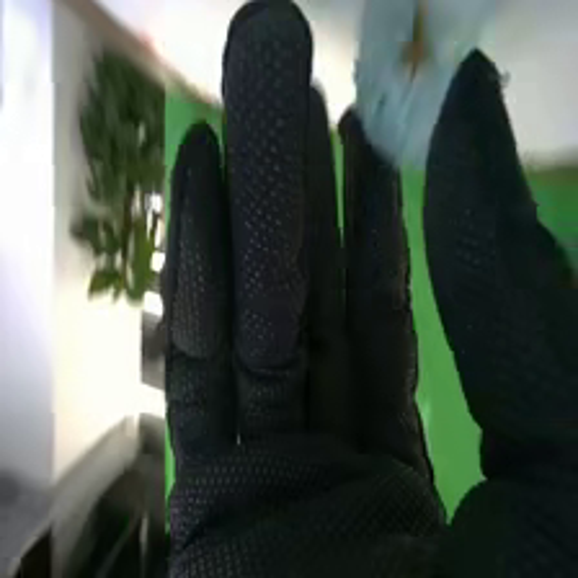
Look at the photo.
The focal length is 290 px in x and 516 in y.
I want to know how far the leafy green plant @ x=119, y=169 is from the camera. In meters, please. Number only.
2.53

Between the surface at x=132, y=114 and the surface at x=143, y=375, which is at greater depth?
surface at x=143, y=375

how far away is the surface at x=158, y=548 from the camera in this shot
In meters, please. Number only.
2.68

